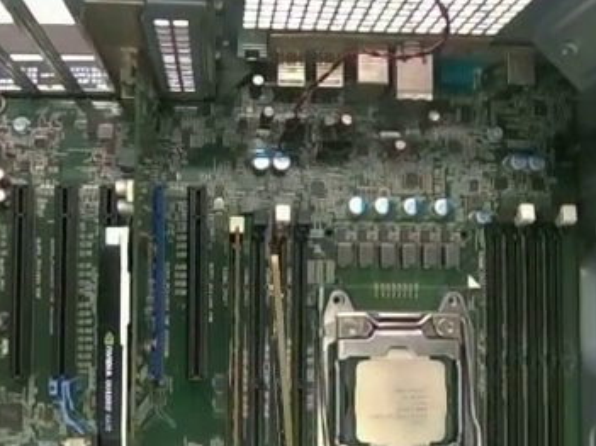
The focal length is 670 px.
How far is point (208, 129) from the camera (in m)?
0.324
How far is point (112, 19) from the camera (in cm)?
22.7
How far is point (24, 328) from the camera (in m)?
0.314
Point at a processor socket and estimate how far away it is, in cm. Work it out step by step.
Location: (398, 407)
Edges: (318, 396), (476, 400)
Span in pixels = √((476 − 318)² + (400 − 396)²) = 158 px
Physical span ≈ 7.6 cm
Distance = focal length × physical span / span in pixels = 670 × 7.6 / 158 = 32.2 cm
